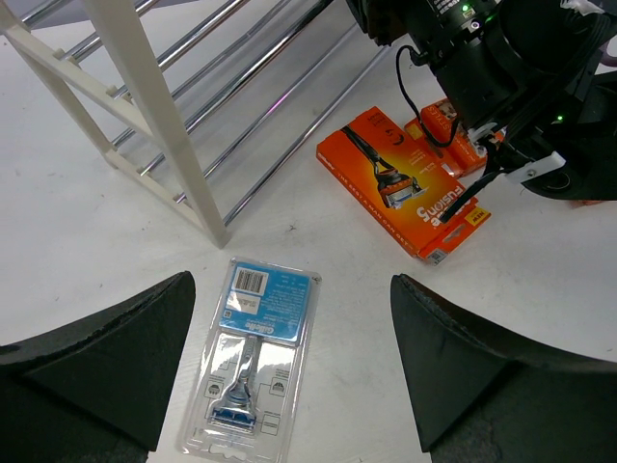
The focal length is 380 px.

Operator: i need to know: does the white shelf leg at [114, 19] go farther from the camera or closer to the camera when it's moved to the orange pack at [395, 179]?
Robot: farther
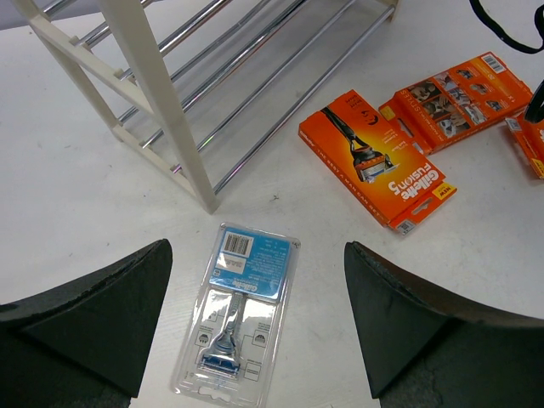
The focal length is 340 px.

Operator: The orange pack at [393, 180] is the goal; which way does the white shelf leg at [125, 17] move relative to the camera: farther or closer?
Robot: farther
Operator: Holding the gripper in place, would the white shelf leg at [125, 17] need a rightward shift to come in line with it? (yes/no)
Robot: yes
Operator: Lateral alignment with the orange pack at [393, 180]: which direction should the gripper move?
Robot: right
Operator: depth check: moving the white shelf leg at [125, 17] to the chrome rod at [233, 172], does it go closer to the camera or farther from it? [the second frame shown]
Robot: farther
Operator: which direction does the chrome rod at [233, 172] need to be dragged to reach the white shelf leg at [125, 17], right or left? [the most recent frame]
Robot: left
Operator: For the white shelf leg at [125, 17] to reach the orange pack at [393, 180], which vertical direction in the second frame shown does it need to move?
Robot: down
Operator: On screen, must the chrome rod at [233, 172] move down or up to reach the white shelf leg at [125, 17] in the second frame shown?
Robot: up
